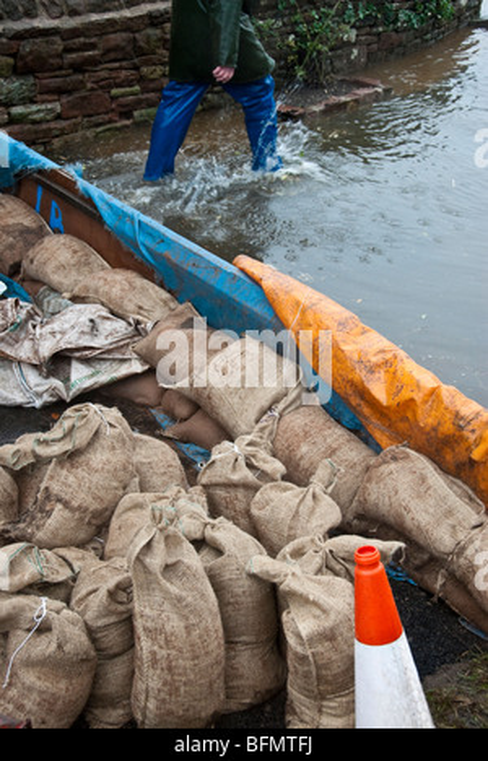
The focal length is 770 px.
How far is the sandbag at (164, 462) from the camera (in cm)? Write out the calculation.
Opposite edges: (146, 435), (146, 492)
True size ≈ 22.8 cm
Apparent size = 492 - 435 = 57 px
Depth = focal length · true size / apparent size = 770 · 22.8 / 57 = 308.0 cm
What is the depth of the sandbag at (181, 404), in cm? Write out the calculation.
Opposite edges: (163, 391), (193, 415)
True size ≈ 18.3 cm
Apparent size = √((193 - 163)² + (415 - 391)²) = 38 px
Depth = focal length · true size / apparent size = 770 · 18.3 / 38 = 370.8 cm
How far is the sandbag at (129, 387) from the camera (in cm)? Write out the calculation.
Opposite edges: (101, 393), (156, 377)
True size ≈ 28.7 cm
Apparent size = √((156 - 101)² + (393 - 377)²) = 57 px
Depth = focal length · true size / apparent size = 770 · 28.7 / 57 = 387.7 cm
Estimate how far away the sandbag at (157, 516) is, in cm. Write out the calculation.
Opposite edges: (108, 528), (208, 514)
True size ≈ 34.3 cm
Apparent size = √((208 - 108)² + (528 - 514)²) = 101 px
Depth = focal length · true size / apparent size = 770 · 34.3 / 101 = 261.5 cm
